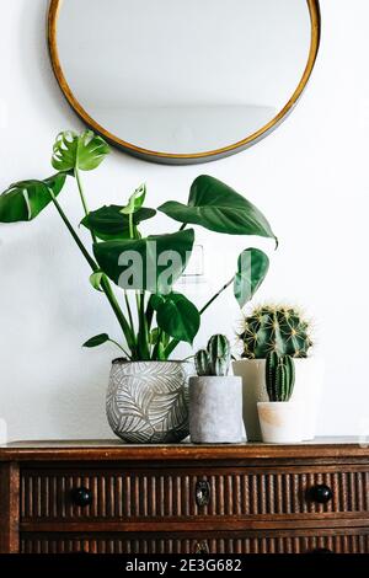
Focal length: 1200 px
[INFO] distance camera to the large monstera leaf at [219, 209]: 219 cm
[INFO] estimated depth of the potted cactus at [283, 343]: 231 cm
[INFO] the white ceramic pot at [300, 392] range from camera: 230 cm
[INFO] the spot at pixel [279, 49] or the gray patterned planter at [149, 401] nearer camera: The gray patterned planter at [149, 401]
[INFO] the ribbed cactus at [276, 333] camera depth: 230 cm
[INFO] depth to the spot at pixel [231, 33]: 268 cm
